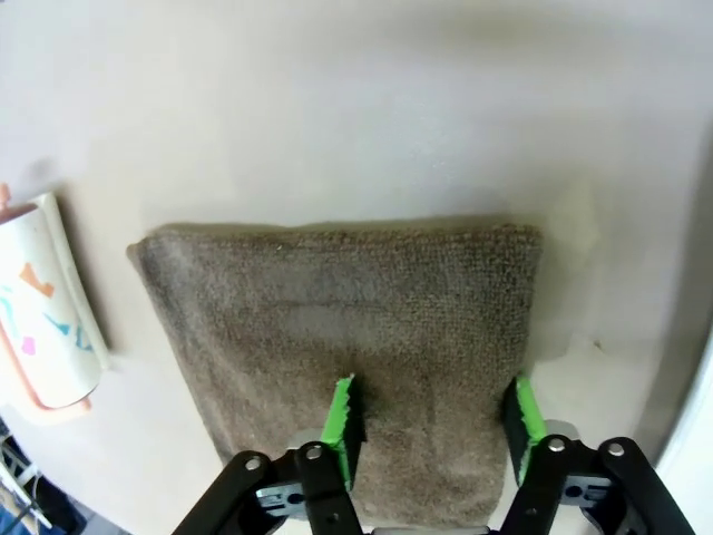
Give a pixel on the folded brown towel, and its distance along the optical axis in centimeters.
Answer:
[335, 312], 14.0 centimeters

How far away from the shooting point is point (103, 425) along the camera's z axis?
271 millimetres

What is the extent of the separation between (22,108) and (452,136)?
0.229 meters

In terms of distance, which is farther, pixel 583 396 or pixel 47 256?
pixel 47 256

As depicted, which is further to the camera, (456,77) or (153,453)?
(153,453)

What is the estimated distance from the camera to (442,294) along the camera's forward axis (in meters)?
0.127

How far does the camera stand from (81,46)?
13.4cm

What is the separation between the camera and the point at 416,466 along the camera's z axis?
0.507ft

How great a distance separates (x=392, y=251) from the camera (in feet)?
0.415

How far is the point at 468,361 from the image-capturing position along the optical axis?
131 mm

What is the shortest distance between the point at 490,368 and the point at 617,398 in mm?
59

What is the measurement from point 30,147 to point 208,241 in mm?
142

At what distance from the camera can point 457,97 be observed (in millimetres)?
107

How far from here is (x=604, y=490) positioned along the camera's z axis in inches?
2.95

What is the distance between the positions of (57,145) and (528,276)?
8.70 inches

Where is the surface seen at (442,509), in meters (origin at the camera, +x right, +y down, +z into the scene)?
(0.041, 0.103, 0.160)

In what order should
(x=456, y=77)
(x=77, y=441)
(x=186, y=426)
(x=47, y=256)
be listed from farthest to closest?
(x=77, y=441) > (x=186, y=426) > (x=47, y=256) > (x=456, y=77)

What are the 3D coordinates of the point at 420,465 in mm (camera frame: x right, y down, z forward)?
(29, 76, 154)
